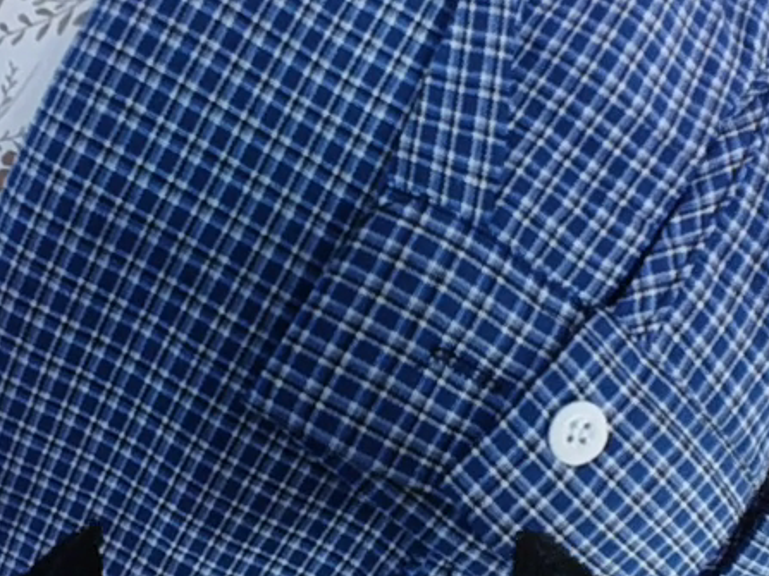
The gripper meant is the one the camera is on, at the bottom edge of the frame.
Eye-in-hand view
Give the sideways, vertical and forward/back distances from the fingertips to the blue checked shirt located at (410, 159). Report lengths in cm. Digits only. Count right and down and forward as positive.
(2.1, -5.8, 5.1)
